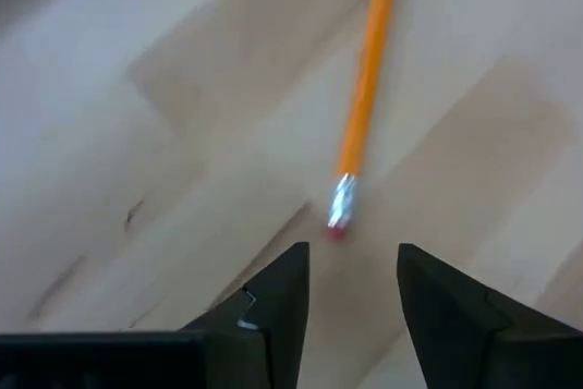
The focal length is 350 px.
Along the approach direction, how far is the orange pencil at pixel (344, 203) past the fingertips? A rough figure will do. Write numbers in words.
Seventeen millimetres.
